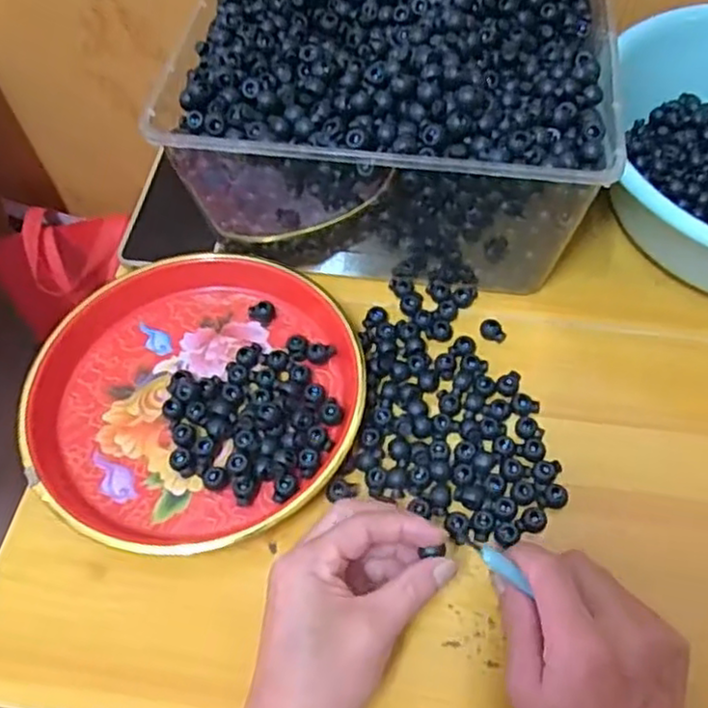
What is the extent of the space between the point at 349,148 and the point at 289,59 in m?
0.094

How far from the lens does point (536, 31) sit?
47.6 cm

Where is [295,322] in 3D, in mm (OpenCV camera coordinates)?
(-43, -23, 508)

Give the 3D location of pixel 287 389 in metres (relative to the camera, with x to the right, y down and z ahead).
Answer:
(-0.045, 0.024, 0.470)

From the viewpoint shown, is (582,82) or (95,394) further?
(95,394)

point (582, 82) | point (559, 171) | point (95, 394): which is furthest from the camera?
point (95, 394)

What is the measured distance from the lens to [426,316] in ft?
1.641

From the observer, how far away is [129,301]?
19.62 inches

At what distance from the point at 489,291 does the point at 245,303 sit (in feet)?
0.608

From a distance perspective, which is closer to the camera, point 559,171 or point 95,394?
point 559,171

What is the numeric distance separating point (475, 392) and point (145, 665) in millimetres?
265

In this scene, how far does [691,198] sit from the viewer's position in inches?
20.73

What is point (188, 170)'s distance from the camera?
1.480 ft

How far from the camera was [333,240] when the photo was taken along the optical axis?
490 millimetres

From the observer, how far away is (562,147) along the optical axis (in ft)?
1.363

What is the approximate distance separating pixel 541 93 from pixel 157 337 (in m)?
0.314

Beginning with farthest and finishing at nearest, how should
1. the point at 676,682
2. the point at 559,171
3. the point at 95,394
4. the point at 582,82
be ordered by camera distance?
the point at 95,394 → the point at 582,82 → the point at 559,171 → the point at 676,682

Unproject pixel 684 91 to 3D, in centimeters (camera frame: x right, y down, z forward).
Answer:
(28.4, -22.6, 57.1)

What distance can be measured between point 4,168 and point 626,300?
2.538 ft

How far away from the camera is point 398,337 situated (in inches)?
19.41

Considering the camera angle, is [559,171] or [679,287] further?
[679,287]

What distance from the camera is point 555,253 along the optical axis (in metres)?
0.468

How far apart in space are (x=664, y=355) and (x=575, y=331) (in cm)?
6.4
